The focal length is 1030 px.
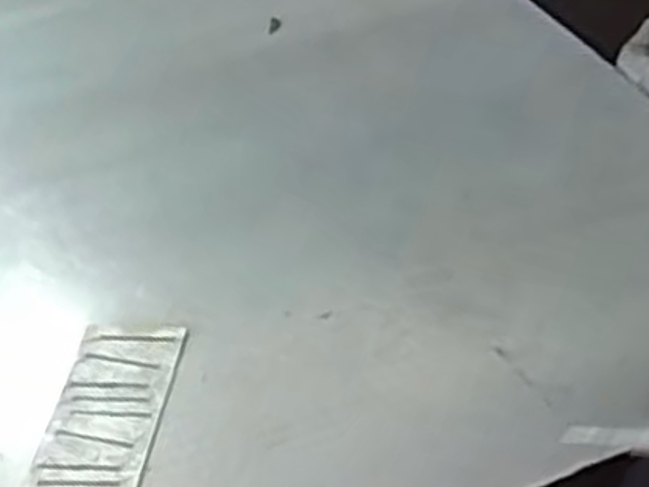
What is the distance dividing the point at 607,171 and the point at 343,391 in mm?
226

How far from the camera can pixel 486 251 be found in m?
0.57

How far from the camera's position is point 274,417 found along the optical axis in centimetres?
48.1

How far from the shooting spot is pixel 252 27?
707 mm

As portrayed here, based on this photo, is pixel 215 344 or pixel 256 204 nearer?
pixel 215 344

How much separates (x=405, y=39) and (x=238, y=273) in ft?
0.80

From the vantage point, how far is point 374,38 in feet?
2.30

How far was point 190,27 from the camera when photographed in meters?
0.70

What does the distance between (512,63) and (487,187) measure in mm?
128

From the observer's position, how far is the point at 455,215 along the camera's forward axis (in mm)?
584

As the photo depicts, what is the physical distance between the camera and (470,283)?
550 mm

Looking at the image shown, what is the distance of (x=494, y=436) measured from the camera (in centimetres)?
47.2

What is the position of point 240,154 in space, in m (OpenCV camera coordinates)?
(-0.051, -0.054, 0.616)

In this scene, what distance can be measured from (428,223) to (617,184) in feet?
0.38

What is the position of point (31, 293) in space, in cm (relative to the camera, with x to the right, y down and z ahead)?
(-15.0, 2.6, 51.6)

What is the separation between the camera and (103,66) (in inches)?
25.92

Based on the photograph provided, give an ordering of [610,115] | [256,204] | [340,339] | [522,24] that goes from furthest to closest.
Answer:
1. [522,24]
2. [610,115]
3. [256,204]
4. [340,339]

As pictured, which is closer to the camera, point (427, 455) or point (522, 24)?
point (427, 455)

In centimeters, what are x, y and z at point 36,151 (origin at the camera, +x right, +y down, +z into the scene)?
(-17.1, -5.4, 59.4)

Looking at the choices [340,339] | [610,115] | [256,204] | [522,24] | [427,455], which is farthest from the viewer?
[522,24]

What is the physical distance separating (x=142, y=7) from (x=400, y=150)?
0.23 meters

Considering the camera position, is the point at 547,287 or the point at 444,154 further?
the point at 444,154

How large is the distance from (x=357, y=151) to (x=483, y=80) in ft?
0.36
